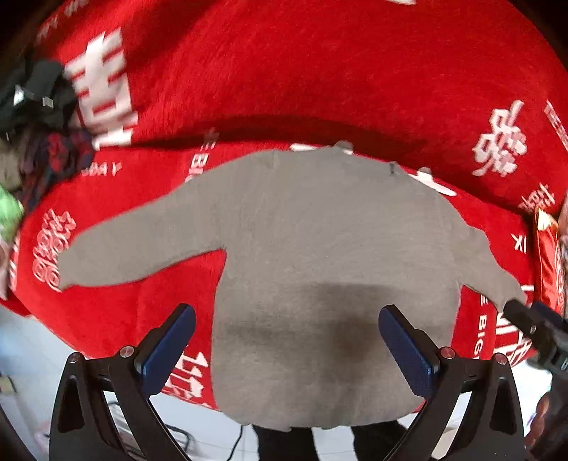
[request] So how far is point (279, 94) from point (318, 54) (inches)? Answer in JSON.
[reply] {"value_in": 3.5}
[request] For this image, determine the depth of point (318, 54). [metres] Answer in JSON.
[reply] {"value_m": 0.219}
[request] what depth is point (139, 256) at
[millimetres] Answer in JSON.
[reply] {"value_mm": 301}
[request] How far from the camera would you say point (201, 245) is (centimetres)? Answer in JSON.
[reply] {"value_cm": 31.0}
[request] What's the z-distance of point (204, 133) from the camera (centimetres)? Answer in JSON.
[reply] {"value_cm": 36.4}
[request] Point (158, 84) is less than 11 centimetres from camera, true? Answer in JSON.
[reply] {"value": false}
